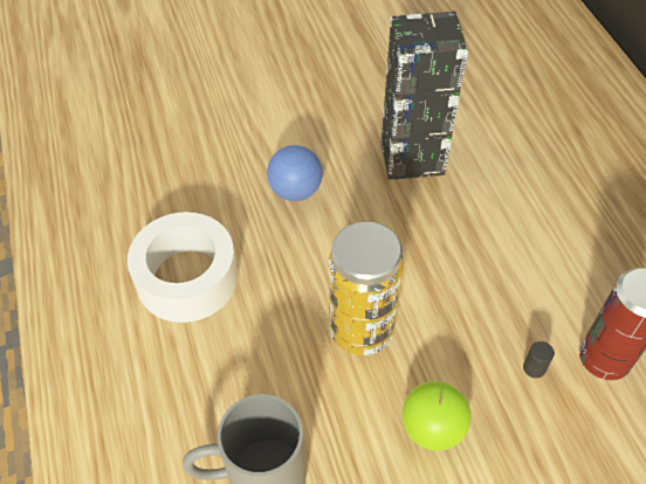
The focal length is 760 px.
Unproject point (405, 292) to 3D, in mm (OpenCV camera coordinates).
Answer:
(91, 57, 844)

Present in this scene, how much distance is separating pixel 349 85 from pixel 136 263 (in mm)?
404

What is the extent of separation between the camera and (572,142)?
0.974 metres

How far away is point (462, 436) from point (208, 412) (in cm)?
25.2

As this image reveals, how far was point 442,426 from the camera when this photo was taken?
2.280ft

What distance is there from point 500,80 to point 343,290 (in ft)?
1.585

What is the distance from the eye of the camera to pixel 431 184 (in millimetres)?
936

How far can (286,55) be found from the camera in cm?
107.9

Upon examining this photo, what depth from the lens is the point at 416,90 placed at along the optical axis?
0.824 m

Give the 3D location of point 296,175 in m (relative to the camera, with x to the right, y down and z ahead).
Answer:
(-0.030, -0.076, 0.872)

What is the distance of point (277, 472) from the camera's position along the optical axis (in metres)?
0.623

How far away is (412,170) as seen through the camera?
929mm

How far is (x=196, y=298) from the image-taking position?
792mm

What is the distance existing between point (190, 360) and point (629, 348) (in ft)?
1.426

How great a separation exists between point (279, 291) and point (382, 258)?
19.2 cm

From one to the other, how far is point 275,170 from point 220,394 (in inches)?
10.51

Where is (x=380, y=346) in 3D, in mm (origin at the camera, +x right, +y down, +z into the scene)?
(60, 109, 787)

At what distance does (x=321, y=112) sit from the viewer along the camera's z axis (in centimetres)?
101.1
